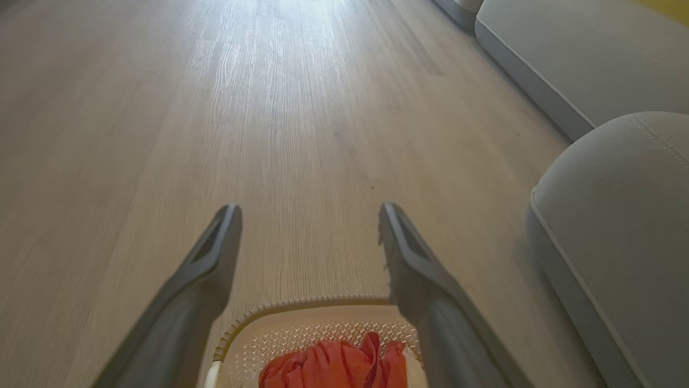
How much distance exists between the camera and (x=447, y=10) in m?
1.806

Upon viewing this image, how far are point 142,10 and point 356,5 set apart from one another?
3.260 ft

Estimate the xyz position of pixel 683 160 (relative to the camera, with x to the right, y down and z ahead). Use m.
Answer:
(0.452, -0.045, 0.471)

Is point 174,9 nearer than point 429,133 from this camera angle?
No

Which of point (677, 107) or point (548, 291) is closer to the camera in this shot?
point (548, 291)

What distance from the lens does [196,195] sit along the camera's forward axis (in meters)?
0.664

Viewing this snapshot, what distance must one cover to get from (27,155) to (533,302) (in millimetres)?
1025

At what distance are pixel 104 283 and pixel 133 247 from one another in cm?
7.1

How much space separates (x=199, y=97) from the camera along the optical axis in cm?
88.1

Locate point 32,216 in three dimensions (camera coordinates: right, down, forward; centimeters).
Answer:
(-53.7, 4.1, 55.1)

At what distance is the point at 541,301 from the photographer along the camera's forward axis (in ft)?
2.247

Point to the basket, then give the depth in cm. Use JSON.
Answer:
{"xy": [296, 308], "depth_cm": 40.0}

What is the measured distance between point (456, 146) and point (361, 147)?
0.945ft

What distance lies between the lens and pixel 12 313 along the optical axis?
0.450m

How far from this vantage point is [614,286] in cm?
52.5

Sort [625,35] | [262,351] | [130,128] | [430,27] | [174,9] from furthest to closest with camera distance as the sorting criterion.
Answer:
[430,27] > [174,9] > [625,35] > [130,128] > [262,351]

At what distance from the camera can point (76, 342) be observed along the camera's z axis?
1.475ft

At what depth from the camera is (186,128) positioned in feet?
2.586
